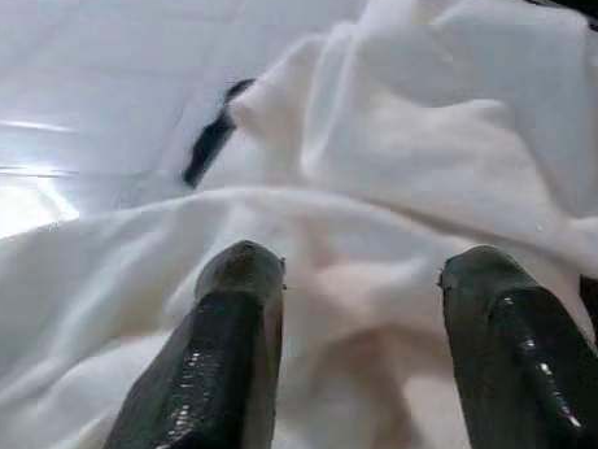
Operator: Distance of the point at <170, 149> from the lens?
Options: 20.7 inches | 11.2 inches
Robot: 11.2 inches
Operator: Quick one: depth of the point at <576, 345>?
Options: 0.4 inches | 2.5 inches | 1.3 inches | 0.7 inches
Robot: 2.5 inches
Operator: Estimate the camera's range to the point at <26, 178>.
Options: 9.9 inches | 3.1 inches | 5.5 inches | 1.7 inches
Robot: 9.9 inches
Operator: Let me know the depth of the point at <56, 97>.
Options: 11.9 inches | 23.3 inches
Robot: 11.9 inches
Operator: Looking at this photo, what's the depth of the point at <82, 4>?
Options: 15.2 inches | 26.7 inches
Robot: 15.2 inches
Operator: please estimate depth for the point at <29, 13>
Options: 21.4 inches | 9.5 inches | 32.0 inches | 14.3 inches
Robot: 14.3 inches
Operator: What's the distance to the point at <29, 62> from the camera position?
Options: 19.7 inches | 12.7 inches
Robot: 12.7 inches
